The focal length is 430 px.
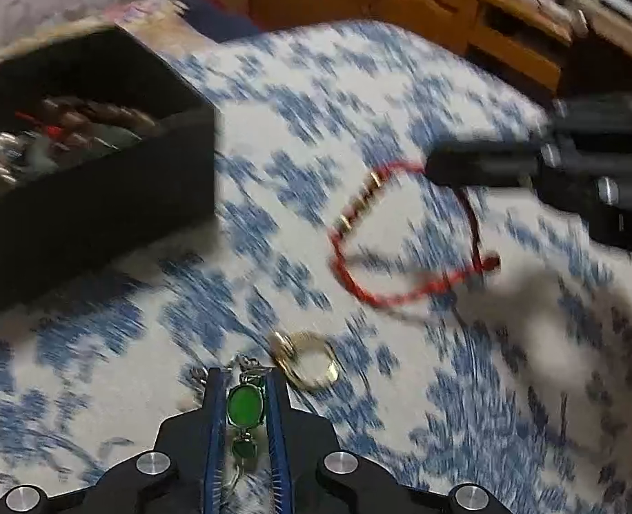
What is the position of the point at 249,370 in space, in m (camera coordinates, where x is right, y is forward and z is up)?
(-0.022, 0.141, -0.039)

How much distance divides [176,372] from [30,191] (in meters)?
0.080

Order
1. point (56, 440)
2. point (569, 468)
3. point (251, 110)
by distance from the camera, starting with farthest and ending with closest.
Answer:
point (251, 110)
point (569, 468)
point (56, 440)

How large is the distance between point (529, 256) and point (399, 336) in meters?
0.101

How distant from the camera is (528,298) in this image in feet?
0.627

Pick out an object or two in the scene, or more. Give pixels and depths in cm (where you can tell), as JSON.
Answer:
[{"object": "desk", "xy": [489, 427], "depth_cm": 14.5}, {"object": "gold ring", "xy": [306, 362]}, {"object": "red cord bracelet", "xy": [406, 248]}]

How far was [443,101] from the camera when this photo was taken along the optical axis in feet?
1.009

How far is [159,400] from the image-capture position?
0.130 metres

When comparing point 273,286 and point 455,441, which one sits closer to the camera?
point 455,441

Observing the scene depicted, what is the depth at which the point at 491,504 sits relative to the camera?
0.065m

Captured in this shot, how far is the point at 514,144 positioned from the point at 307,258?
0.319 ft

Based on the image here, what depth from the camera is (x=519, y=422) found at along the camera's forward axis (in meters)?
0.148

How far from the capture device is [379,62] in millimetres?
337

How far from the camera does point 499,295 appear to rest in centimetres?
18.8

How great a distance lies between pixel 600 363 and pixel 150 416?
205 millimetres

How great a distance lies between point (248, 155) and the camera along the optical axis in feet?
0.727

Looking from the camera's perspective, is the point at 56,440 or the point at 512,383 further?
the point at 512,383

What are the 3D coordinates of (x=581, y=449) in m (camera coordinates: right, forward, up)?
(0.118, 0.143, -0.079)
